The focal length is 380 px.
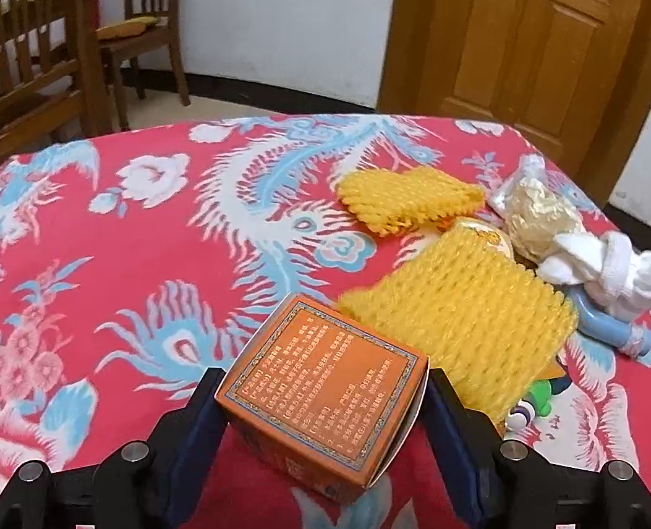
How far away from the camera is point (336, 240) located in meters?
0.227

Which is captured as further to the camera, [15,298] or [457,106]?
[457,106]

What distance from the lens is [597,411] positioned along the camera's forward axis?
0.501ft

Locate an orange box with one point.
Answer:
[322, 398]

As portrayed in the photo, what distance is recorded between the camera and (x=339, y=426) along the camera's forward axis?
0.301 feet

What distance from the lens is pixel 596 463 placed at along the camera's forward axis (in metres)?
0.133

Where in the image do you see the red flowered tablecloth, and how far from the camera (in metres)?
(90, 250), 0.205 metres

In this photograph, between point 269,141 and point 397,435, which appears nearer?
point 397,435

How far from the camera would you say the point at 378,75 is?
1.336 meters

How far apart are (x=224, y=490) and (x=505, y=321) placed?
126 mm

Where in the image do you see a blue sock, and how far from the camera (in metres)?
(609,330), 0.176 metres

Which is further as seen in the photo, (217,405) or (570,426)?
(570,426)

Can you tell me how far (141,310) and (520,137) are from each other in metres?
0.417

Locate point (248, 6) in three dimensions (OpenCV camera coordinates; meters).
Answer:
(-0.325, -1.094, 1.325)

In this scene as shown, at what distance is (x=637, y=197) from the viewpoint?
1080 millimetres

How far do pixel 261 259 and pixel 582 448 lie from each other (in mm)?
200

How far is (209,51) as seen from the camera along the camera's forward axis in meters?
1.544

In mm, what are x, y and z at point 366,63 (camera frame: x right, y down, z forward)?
(157, -777, 1323)

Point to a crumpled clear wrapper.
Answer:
(535, 213)

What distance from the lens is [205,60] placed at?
1585 millimetres

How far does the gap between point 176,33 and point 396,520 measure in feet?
6.041
